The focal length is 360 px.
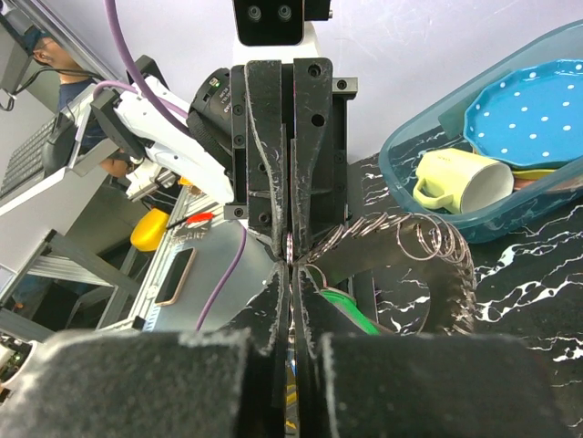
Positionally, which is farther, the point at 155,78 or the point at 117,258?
the point at 117,258

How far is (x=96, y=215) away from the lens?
2.790 m

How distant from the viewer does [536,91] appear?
1.668ft

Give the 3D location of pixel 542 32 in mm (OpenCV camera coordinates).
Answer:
(413, -318, 590)

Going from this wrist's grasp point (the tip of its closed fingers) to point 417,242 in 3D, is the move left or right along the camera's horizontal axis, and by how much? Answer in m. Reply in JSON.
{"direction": "right", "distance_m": 0.060}

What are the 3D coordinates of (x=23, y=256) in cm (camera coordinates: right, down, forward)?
(-160.2, 20.0, 207.8)

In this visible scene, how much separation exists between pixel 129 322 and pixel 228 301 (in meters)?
0.280

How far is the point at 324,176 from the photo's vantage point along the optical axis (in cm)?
21.0

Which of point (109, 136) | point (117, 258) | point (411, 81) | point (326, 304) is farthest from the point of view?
point (117, 258)

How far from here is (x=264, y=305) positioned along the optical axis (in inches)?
3.82

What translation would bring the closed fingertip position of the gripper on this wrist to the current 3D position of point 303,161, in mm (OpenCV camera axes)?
(6, -49, 23)

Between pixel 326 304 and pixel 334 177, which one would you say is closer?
pixel 326 304

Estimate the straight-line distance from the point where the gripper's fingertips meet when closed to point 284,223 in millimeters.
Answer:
21

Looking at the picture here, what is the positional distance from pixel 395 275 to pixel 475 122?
258mm

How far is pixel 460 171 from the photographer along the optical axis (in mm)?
446

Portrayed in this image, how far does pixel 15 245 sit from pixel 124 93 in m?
2.186

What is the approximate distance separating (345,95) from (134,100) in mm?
292

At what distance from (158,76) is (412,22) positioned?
0.427m

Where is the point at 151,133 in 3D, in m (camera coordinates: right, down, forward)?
(-0.169, -0.105, 0.419)

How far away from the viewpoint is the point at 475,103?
53.5 cm

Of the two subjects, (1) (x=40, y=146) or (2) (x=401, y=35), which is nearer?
(2) (x=401, y=35)

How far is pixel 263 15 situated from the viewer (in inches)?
8.41

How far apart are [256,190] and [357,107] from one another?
0.567 meters

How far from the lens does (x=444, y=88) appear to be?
2.193ft

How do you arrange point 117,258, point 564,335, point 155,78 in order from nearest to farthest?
1. point 564,335
2. point 155,78
3. point 117,258

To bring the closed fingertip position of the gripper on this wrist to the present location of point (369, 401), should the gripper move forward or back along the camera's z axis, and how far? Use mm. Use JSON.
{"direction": "back", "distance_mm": 116}

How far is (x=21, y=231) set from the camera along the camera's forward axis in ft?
6.831
